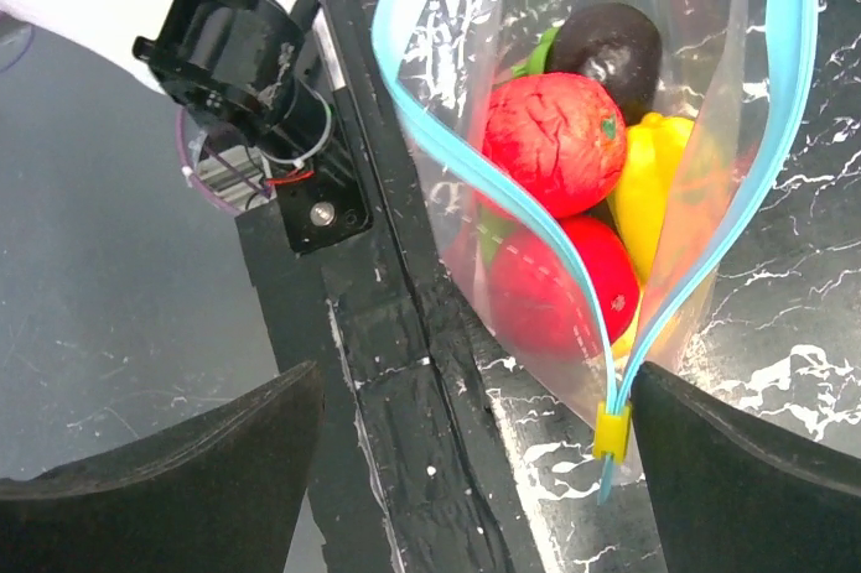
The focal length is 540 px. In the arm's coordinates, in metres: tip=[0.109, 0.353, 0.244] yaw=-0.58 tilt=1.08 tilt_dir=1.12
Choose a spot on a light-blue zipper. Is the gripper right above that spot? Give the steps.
Light-blue zipper: at (804, 62)
Where the gripper would land: (550, 393)
Error right in the picture ~ 0.085 m
Error up in the picture ~ 0.070 m
Picture right, in the arm's axes = (cos(yaw), sin(yaw)) = (cos(-0.58), sin(-0.58)) = (0.836, -0.548)
Picture up, in the arm's axes = (-sin(yaw), cos(yaw)) = (0.548, 0.836)
Move = error right * picture right + error up * picture up = 0.085 * (0.836, -0.548) + 0.070 * (0.548, 0.836) = (0.109, 0.012) m
Target = tip + move = (0.109, 0.353) + (0.109, 0.012) = (0.218, 0.365) m
Length of the move = sqrt(0.109**2 + 0.012**2) = 0.110 m
Lined up (within 0.02 m)? 0.110 >= 0.02, so no
